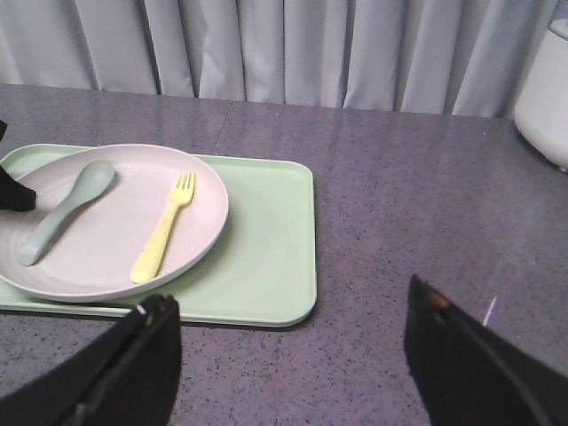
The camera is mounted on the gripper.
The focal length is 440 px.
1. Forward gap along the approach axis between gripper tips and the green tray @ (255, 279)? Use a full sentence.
Projected onto the approach axis, the distance from the fingertips to the green tray comes to 25.4 centimetres.
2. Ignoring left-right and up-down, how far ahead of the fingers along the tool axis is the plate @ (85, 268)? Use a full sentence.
Along where the gripper points, the separation between its tips and the plate is 25.5 centimetres.
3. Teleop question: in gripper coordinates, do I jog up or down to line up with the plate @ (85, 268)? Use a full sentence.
To aim directly at the plate @ (85, 268), the end effector must shift, in its own frame, down.
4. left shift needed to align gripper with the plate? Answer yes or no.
yes
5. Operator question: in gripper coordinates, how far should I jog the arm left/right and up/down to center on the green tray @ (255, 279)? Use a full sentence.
The alignment correction needed for the green tray @ (255, 279) in gripper coordinates is 2.9 centimetres to the left and 13.6 centimetres down.
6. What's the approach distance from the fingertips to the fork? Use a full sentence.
For the fingertips to be even with the fork, the arm must advance 25.4 centimetres.
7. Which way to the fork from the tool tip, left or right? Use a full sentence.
In this image, the fork sits on the gripper's left.
